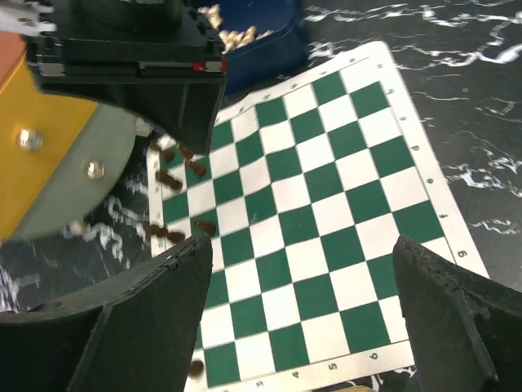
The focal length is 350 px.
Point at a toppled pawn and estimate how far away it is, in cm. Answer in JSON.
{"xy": [162, 177], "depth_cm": 40.8}
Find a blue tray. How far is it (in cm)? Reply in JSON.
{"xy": [276, 55], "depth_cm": 41.3}
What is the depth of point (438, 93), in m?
0.361
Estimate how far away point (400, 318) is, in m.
0.302
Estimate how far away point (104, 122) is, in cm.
40.9
